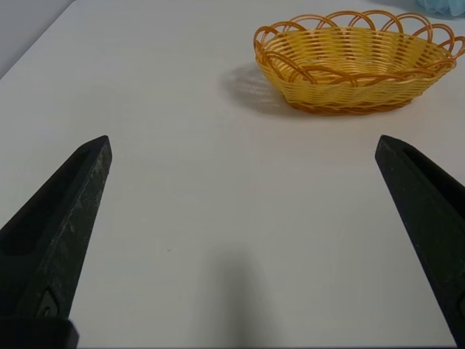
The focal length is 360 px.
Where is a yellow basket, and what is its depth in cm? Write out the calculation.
Position in the image: (367, 79)
Edges: (258, 64), (456, 60)
Size in pixels = √((456 − 258)² + (64 − 60)²) = 198 px
Actual size ≈ 16.1 cm
Depth = focal length × actual size ÷ size in pixels = 360 × 16.1 ÷ 198 = 29.3 cm
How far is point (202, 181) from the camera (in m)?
0.270
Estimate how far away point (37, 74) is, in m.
0.405
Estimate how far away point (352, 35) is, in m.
0.369
